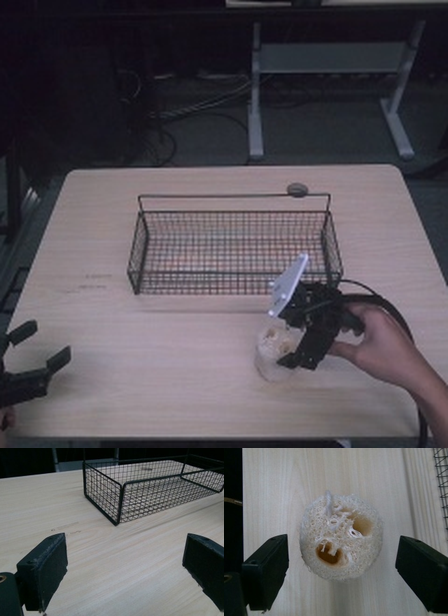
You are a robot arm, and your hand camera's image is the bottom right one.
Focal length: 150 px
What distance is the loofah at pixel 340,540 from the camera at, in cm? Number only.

10.2

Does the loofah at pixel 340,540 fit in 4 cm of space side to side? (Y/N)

N

